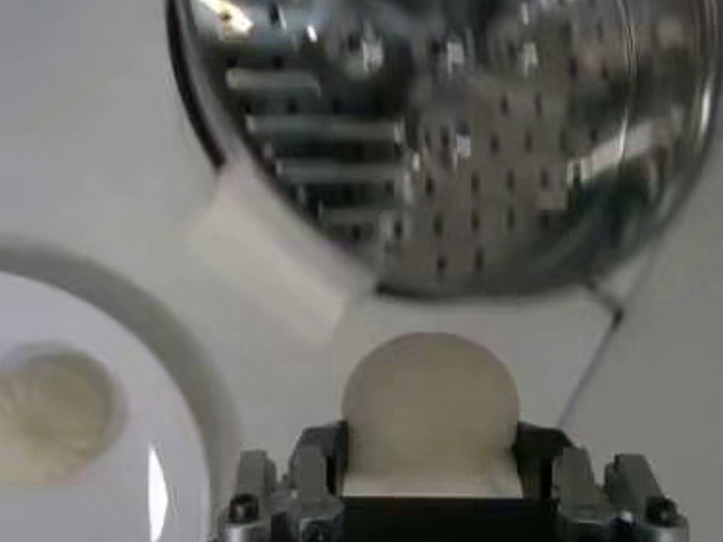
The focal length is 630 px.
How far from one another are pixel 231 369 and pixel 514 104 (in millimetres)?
277

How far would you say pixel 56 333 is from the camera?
1.400ft

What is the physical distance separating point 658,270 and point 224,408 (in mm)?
426

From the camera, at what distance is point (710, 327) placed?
2.008ft

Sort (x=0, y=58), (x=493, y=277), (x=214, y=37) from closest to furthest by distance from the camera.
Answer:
(x=214, y=37) < (x=493, y=277) < (x=0, y=58)

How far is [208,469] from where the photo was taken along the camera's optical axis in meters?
0.473

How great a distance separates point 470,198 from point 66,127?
0.285 meters

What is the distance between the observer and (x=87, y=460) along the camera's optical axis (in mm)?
445

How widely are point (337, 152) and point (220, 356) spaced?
20.0cm

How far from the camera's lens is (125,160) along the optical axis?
0.462 metres

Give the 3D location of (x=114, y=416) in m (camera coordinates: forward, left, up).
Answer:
(0.444, 0.170, -0.101)

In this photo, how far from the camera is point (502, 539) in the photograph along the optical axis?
0.145 metres

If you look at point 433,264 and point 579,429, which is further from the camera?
point 579,429

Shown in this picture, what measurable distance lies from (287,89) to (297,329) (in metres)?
0.206

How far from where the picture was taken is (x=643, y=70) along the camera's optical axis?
38.7cm

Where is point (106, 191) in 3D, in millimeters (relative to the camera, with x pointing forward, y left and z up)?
(457, 179, 56)

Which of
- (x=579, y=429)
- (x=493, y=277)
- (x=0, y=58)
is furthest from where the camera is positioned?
(x=579, y=429)

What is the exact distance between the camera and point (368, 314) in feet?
1.672

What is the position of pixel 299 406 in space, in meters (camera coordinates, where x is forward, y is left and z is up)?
(0.494, 0.048, -0.106)

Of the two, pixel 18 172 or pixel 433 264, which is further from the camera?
pixel 18 172

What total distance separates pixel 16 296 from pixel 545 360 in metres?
0.419

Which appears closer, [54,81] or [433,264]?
[433,264]

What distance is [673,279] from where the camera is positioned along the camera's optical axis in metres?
0.604
